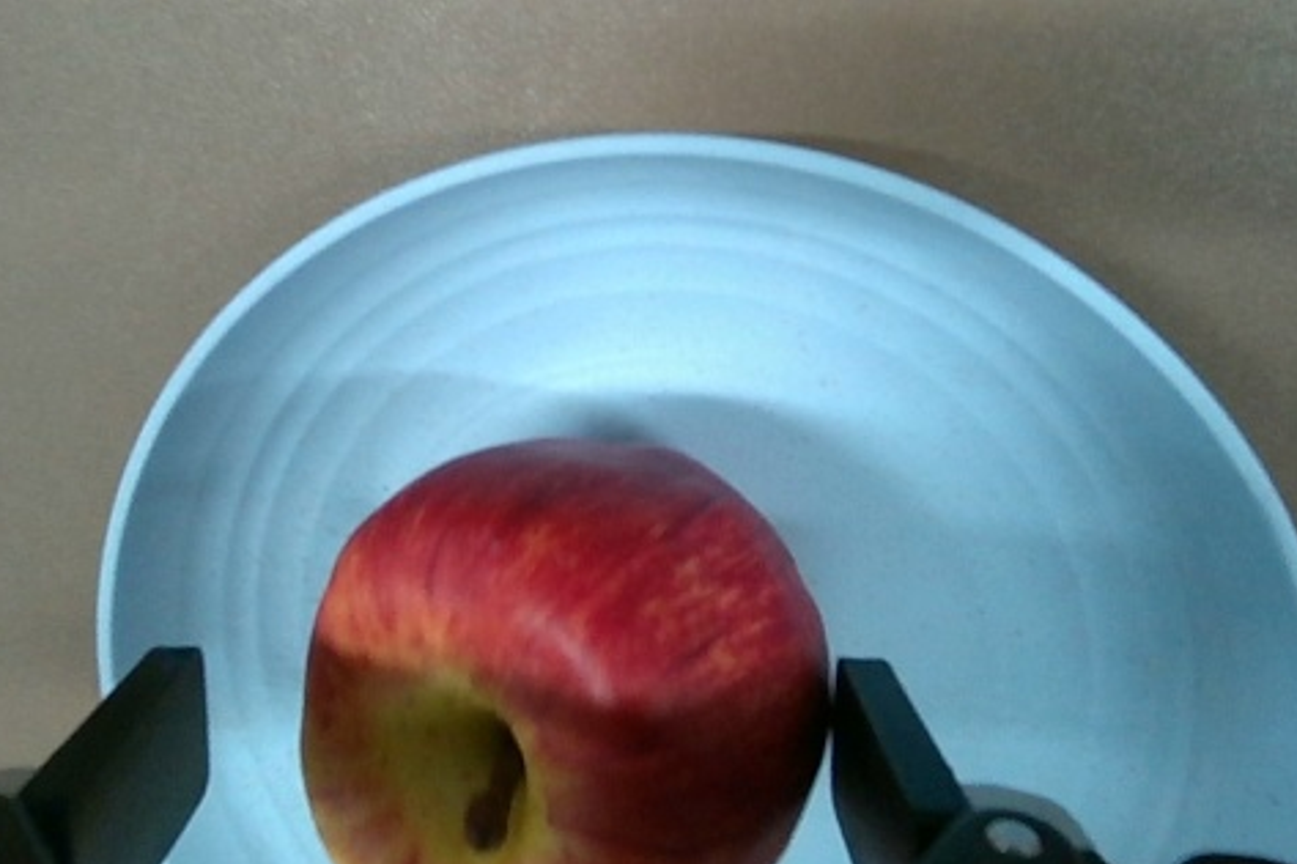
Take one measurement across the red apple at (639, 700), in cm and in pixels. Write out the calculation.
Physical span ≈ 7.2 cm
Edges: (305, 700), (826, 700)
Span in the image = 826 − 305 = 521 px
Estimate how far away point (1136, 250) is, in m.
0.166
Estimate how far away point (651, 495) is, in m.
0.145
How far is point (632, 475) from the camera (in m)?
0.148
